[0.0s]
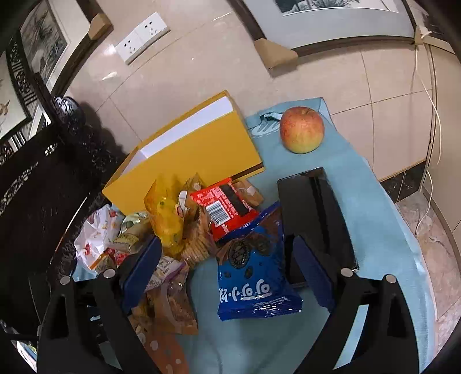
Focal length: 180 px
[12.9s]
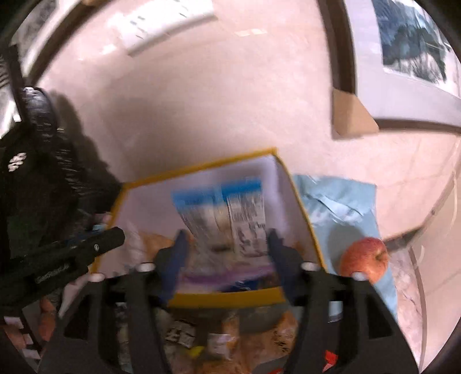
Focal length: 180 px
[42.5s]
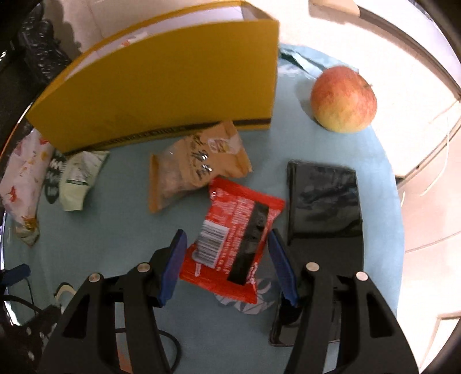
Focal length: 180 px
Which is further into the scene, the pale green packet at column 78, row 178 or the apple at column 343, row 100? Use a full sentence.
Checking the pale green packet at column 78, row 178 against the apple at column 343, row 100, the farther from the camera turns out to be the pale green packet.
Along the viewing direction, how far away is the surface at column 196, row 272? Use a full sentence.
The distance between the camera and the surface at column 196, row 272 comes out to 11.4 centimeters.
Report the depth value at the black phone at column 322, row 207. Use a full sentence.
Judging by eye, the black phone at column 322, row 207 is 13.5 centimeters from the camera.
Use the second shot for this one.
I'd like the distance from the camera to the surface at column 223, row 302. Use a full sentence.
Relative to the camera, the surface at column 223, row 302 sits at a depth of 17.4 centimeters.
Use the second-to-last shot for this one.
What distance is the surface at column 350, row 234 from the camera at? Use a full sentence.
Judging by eye, the surface at column 350, row 234 is 26.0 centimeters from the camera.
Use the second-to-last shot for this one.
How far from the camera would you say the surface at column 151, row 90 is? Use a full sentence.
The distance between the lens and the surface at column 151, row 90 is 27.8 centimeters.
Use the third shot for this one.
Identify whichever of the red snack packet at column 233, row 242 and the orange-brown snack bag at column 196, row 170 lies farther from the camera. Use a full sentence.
Of the red snack packet at column 233, row 242 and the orange-brown snack bag at column 196, row 170, the one with the larger depth is the orange-brown snack bag.
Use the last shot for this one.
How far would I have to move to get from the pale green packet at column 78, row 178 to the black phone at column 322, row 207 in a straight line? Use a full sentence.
The distance separating the pale green packet at column 78, row 178 and the black phone at column 322, row 207 is roughly 26.0 centimeters.
